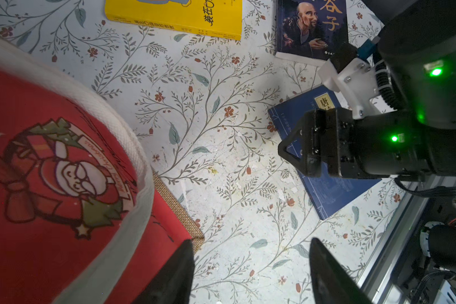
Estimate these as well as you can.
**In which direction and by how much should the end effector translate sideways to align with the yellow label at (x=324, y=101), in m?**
About 0.132 metres right, I think.

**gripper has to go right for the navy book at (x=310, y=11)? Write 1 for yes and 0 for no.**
1

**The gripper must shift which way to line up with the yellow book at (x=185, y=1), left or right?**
Left, I think.

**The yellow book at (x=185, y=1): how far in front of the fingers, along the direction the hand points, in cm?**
32.0 centimetres or so.

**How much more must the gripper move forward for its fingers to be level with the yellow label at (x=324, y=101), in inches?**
Something like 10.4 inches.

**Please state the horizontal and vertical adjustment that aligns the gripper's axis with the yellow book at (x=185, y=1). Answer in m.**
You'd move 0.108 metres left and 0.139 metres up.

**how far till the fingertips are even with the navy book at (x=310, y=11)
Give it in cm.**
About 37.8 centimetres.

